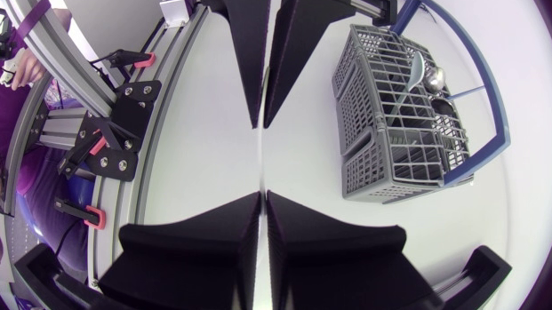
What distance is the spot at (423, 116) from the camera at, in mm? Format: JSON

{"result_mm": 174}

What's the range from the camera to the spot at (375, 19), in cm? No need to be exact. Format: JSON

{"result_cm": 10}

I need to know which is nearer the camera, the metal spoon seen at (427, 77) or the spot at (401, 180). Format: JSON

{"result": "spot at (401, 180)"}

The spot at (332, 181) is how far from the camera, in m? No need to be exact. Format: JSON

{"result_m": 0.27}

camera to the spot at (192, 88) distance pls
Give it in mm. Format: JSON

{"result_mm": 308}

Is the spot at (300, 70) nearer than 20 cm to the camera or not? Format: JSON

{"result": true}

